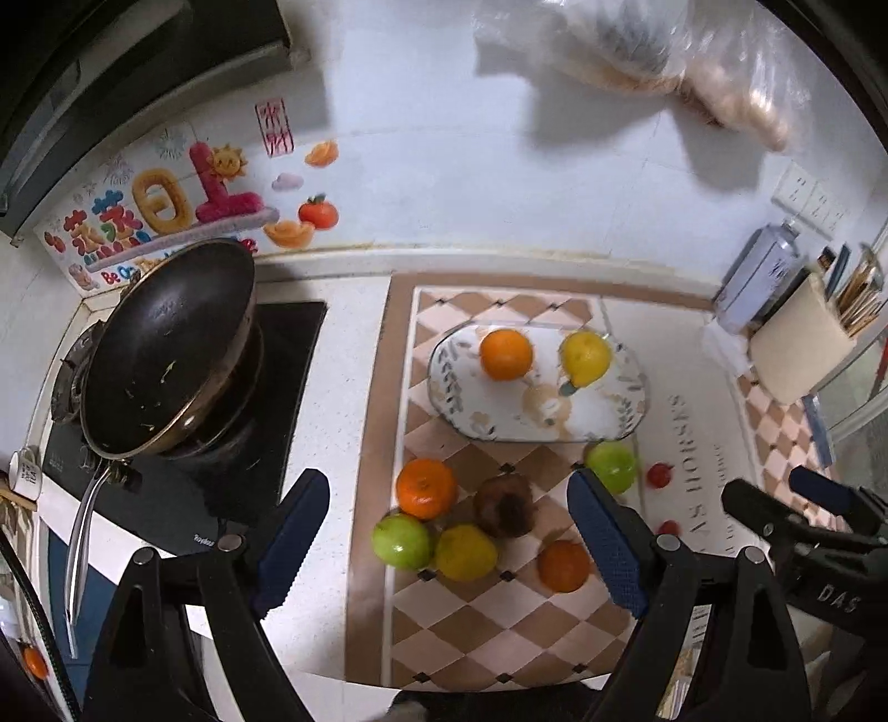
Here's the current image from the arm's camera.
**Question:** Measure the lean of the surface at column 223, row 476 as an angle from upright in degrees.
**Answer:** 89 degrees.

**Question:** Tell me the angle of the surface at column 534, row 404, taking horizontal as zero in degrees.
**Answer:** 1 degree.

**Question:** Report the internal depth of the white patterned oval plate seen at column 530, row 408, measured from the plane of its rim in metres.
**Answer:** 0.019 m.

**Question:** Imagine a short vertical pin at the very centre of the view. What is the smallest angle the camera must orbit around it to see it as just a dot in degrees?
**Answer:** 32 degrees.

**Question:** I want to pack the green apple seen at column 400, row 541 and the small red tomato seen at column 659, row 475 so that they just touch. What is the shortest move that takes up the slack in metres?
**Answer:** 0.259 m.

